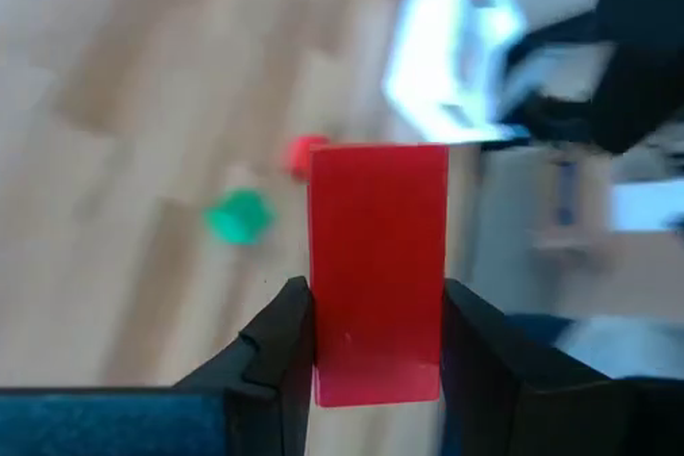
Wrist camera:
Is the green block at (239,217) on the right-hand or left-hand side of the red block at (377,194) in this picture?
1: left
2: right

1

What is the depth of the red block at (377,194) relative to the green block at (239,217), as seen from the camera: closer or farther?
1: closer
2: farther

1

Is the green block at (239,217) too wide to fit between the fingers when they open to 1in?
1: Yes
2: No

1

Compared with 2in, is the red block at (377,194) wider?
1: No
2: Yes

1

